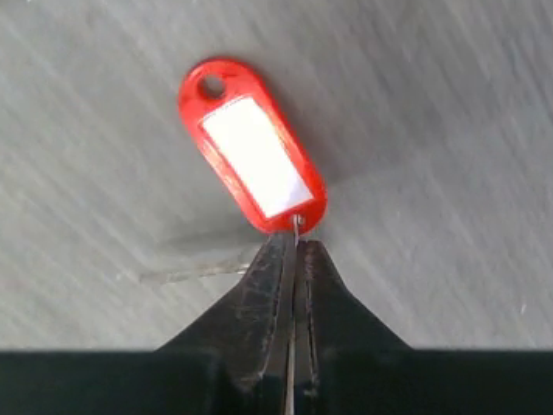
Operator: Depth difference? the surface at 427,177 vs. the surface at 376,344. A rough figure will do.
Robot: about 3 inches
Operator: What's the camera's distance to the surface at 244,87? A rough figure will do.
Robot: about 6 inches
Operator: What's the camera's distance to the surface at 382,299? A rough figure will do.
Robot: about 8 inches
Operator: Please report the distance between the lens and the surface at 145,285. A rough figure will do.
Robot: about 8 inches
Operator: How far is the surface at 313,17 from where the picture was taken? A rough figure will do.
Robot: about 5 inches
